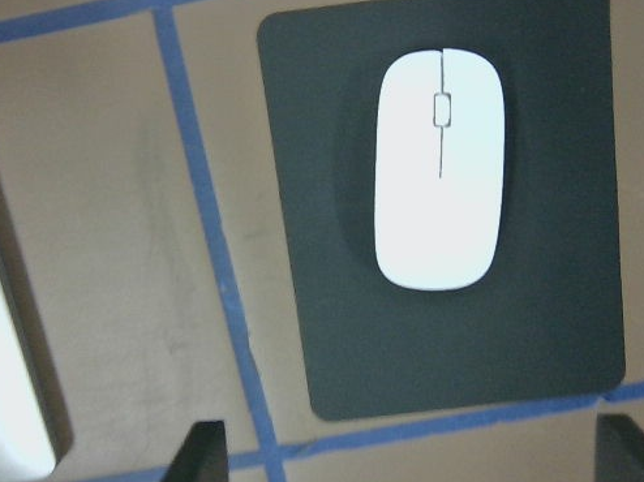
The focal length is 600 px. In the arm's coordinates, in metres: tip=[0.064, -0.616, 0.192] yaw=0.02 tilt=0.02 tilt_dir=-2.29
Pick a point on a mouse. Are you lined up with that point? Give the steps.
Mouse: pixel (439, 154)
Where the gripper would land: (389, 278)
Gap right in the picture: about 0.026 m
Gap up in the picture: about 0.071 m
Picture right, in the arm's axes = (cos(yaw), sin(yaw)) = (cos(0.02), sin(0.02)) = (1.000, 0.020)
Picture up, in the arm's axes = (-sin(yaw), cos(yaw)) = (-0.020, 1.000)
Move = gap right * picture right + gap up * picture up = 0.026 * (1.000, 0.020) + 0.071 * (-0.020, 1.000) = (0.025, 0.072) m
Goal = tip + move = (0.064, -0.616) + (0.025, 0.072) = (0.089, -0.544) m
Distance to move = sqrt(0.025^2 + 0.072^2) = 0.076 m
Lined up (within 0.02 m)? 0.076 >= 0.02, so no
